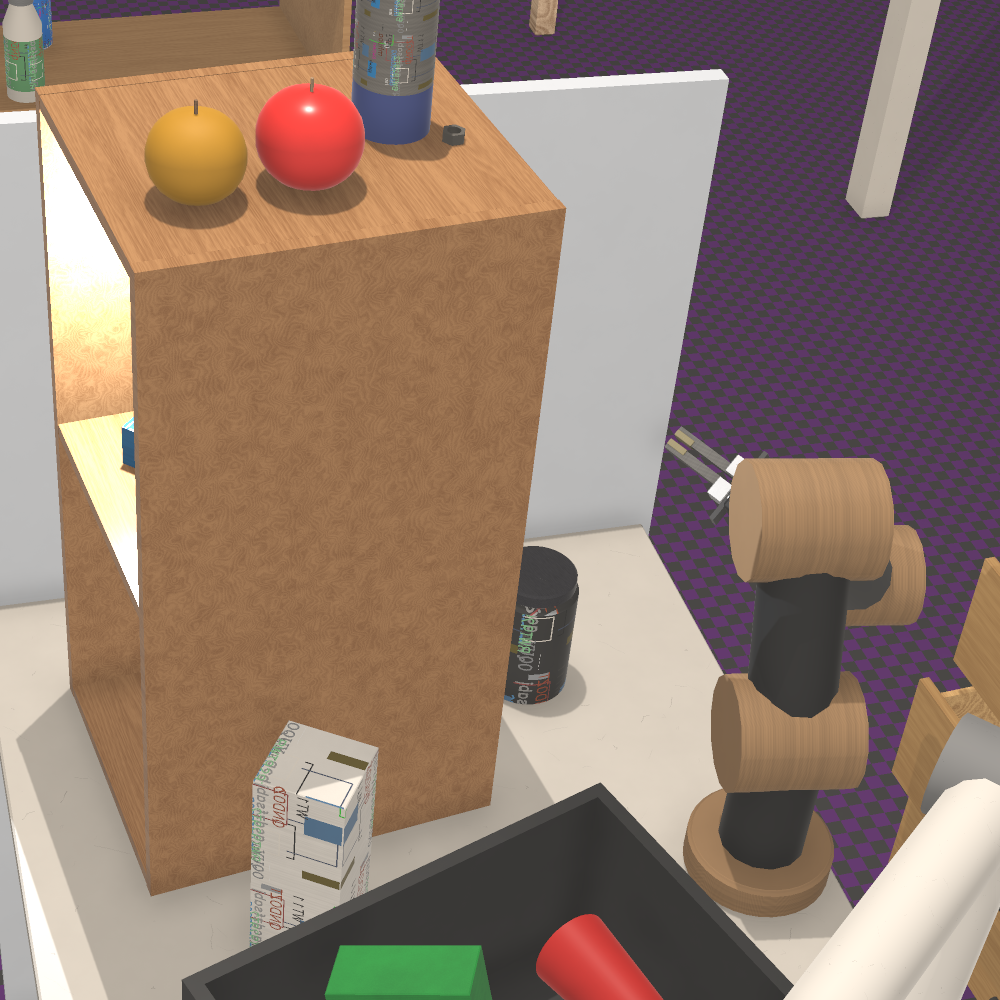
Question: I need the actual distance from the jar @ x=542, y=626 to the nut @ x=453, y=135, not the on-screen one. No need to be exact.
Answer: 54 cm

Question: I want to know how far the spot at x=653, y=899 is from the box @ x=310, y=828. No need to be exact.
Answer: 28 cm

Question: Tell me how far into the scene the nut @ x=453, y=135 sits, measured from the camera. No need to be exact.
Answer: 150 cm

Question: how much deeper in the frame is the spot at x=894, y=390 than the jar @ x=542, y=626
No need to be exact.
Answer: 168 cm

